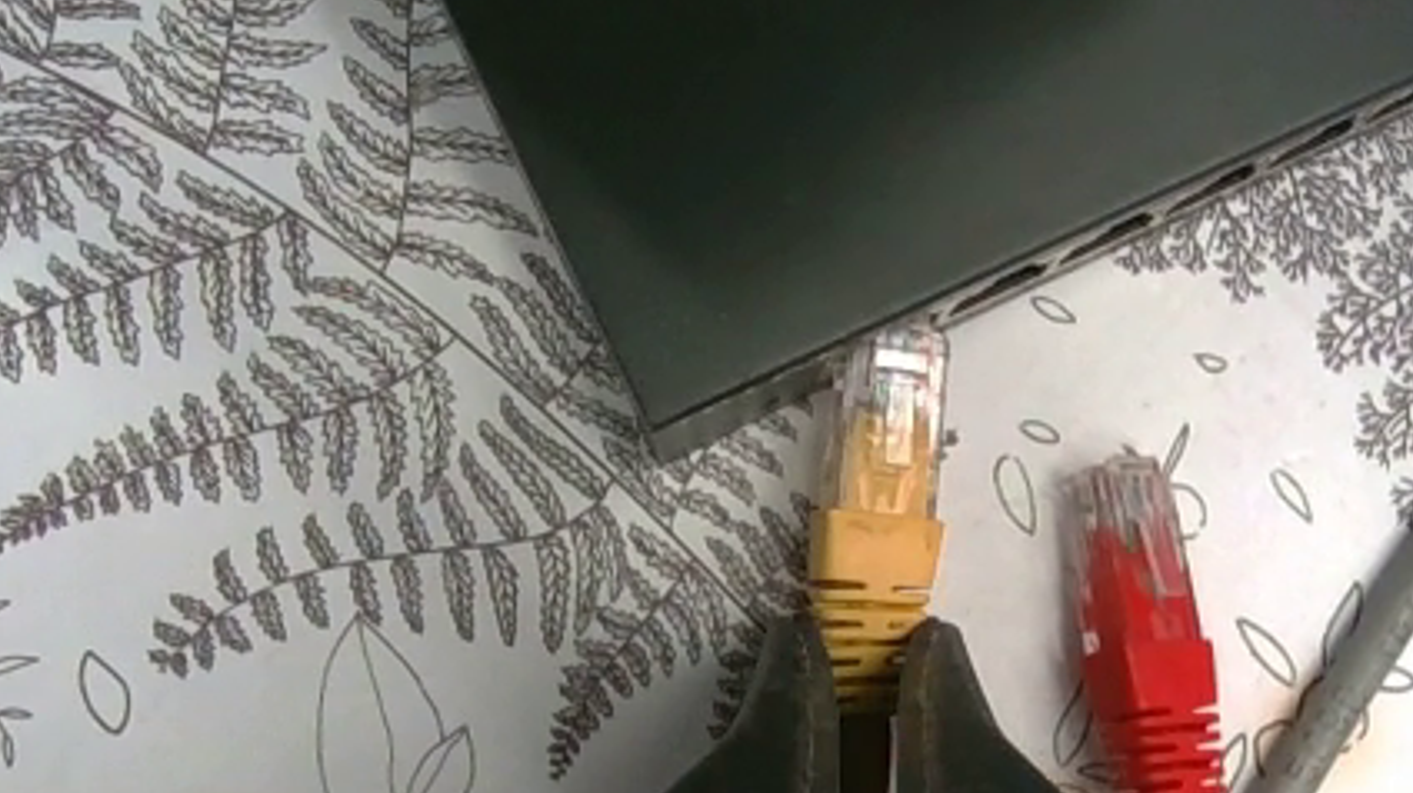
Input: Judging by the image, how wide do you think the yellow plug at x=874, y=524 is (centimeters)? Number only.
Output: 1.3
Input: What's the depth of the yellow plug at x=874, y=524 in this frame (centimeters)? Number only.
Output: 14.1
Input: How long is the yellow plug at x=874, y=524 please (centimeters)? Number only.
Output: 4.0
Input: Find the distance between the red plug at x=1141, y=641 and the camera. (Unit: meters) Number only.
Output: 0.147
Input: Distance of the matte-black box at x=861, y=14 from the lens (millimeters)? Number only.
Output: 138
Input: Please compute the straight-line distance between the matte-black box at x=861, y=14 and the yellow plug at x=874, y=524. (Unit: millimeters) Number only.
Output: 54
